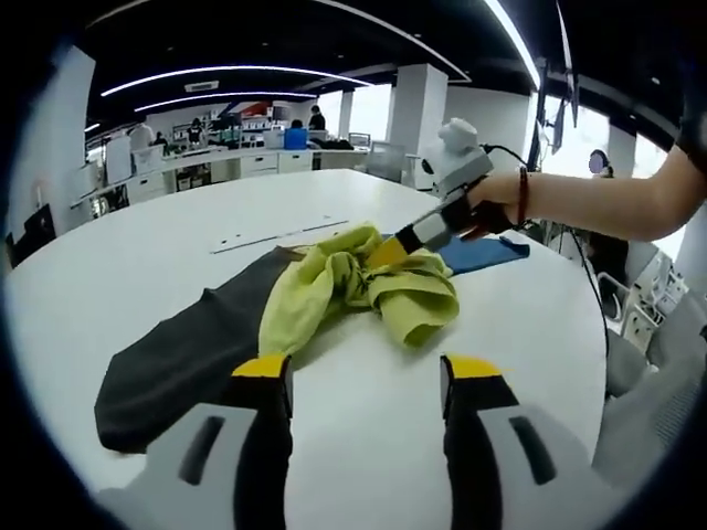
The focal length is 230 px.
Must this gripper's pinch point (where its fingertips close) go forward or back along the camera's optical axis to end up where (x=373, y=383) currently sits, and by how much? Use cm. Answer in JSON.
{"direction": "forward", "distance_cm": 5.9}

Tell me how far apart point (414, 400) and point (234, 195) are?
693mm

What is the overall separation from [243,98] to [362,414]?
670.6 centimetres

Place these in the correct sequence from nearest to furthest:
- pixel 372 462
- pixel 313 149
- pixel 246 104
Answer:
pixel 372 462 → pixel 313 149 → pixel 246 104

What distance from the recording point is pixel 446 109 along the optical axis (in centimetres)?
393.1

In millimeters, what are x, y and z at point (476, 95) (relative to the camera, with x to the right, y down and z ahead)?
(2257, -3321, 3390)

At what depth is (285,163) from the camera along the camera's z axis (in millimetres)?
2122

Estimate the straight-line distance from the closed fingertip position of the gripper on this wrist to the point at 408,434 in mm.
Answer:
94

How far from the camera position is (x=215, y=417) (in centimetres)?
5.3

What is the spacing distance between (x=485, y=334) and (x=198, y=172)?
4786mm

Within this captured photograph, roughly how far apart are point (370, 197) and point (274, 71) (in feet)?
18.454

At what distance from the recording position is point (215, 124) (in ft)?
12.758

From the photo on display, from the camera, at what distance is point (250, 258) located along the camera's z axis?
331 millimetres

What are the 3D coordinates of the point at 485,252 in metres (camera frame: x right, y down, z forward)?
(0.248, -0.018, 0.430)

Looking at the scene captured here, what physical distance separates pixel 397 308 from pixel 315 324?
79mm

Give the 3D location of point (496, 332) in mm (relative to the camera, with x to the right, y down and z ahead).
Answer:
(162, 88, 243)

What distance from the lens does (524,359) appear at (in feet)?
0.675

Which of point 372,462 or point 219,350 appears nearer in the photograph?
point 372,462

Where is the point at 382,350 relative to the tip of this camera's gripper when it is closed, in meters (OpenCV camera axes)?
(0.021, 0.037, 0.092)

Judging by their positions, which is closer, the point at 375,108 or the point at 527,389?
the point at 527,389

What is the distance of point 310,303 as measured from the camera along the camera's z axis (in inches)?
8.57

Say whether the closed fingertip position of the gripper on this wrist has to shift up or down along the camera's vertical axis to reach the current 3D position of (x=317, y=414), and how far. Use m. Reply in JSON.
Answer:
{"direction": "down", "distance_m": 0.071}

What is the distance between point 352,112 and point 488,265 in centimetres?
599.3

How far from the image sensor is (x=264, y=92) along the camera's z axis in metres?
4.514

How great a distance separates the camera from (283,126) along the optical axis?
439.1 cm

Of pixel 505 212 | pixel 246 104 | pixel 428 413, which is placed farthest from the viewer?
pixel 246 104
